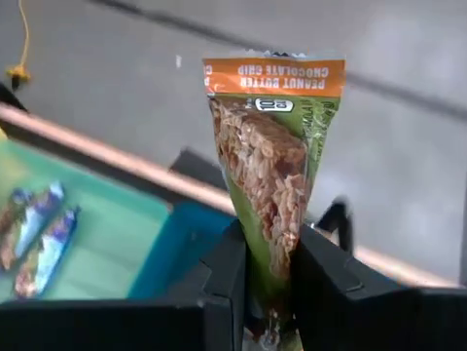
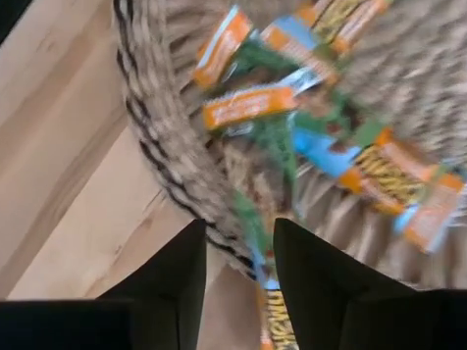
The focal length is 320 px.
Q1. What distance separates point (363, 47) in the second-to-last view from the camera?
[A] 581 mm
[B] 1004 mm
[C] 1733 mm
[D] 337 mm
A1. [C] 1733 mm

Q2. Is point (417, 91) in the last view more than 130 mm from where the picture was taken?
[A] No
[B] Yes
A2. [B] Yes

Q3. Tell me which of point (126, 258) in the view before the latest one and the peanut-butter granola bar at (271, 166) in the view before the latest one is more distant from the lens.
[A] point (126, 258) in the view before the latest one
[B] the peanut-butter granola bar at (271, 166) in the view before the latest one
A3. [A] point (126, 258) in the view before the latest one

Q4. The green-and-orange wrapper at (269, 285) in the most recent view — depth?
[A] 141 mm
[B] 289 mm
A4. [A] 141 mm

